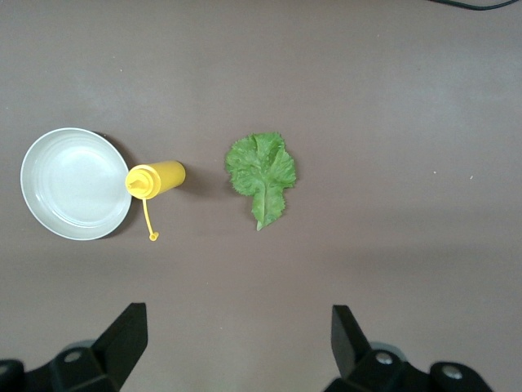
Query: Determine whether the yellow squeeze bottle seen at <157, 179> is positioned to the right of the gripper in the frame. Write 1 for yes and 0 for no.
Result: 0
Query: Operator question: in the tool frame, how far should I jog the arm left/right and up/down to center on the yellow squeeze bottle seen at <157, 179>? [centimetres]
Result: You'd move 13.1cm left and 5.3cm up.
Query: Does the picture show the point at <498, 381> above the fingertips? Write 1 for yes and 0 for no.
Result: 0.
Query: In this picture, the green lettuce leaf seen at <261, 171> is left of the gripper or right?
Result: Right, no doubt.
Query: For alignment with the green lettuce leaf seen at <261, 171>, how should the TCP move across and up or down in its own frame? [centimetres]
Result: Shift 1.2cm right and 5.9cm up.
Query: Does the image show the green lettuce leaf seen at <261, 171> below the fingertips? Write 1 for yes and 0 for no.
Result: 0.
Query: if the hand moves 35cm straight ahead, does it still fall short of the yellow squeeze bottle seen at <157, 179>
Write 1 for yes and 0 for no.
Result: 0
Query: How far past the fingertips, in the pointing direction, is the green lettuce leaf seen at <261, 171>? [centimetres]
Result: The green lettuce leaf seen at <261, 171>: 38.7cm.
